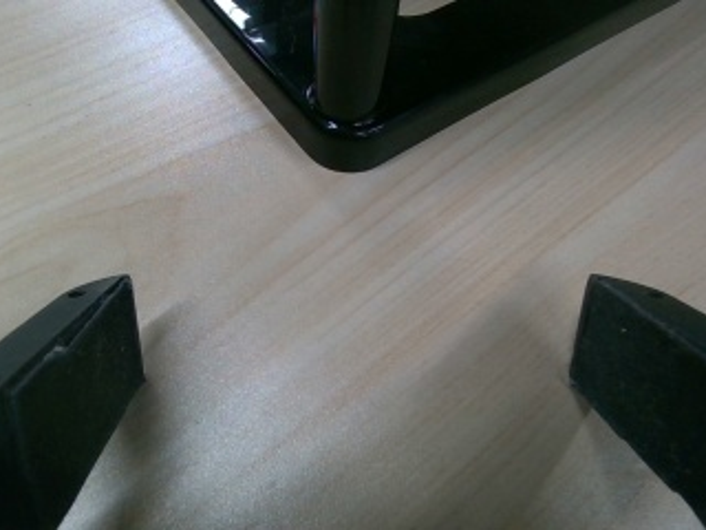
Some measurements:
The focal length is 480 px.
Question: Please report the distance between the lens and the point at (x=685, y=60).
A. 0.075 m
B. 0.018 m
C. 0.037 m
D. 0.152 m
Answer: D

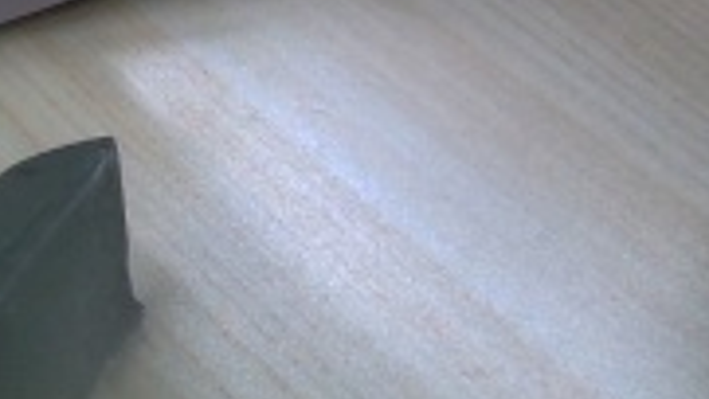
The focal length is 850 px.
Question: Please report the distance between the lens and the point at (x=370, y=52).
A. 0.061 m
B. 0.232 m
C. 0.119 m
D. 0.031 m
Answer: C

